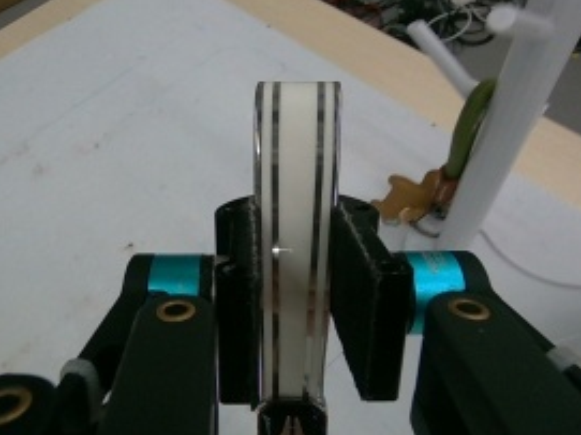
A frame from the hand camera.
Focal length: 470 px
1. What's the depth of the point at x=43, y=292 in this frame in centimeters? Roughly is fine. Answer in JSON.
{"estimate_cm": 33}
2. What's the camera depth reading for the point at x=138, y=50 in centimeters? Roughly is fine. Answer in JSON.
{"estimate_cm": 47}
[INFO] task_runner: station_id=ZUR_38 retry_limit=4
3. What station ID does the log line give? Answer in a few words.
The station ID is ZUR_38.
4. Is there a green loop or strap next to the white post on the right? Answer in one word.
Yes
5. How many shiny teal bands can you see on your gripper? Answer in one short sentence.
There are two teal bands.
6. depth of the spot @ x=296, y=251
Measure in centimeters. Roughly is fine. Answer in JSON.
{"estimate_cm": 9}
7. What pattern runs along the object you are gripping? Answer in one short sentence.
It has lengthwise stripes.
